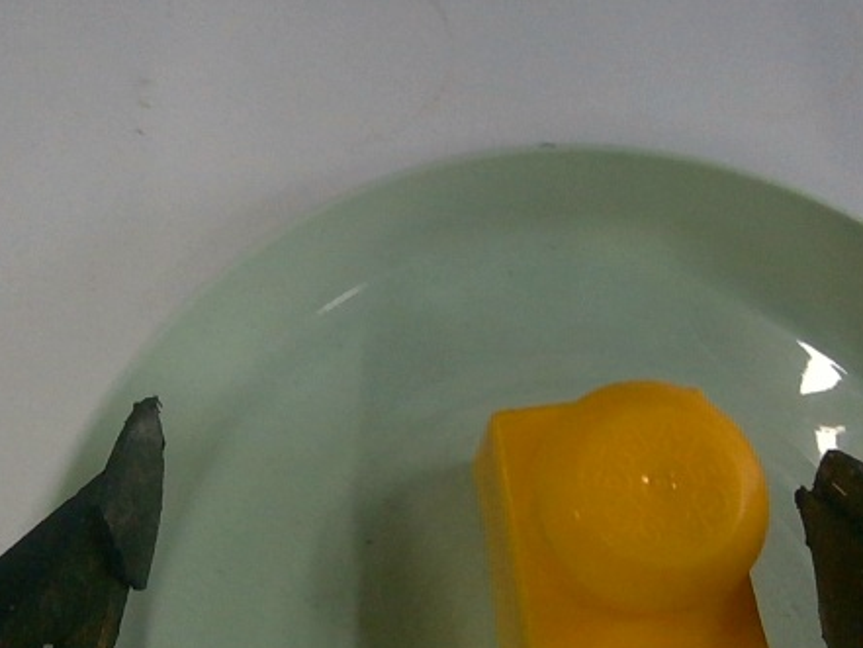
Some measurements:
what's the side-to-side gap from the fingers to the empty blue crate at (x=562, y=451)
I'd need a view that shows the empty blue crate, and this one doesn't.
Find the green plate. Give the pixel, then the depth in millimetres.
(x=353, y=359), 150 mm
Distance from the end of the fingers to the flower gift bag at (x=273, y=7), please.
I can't see the flower gift bag here.
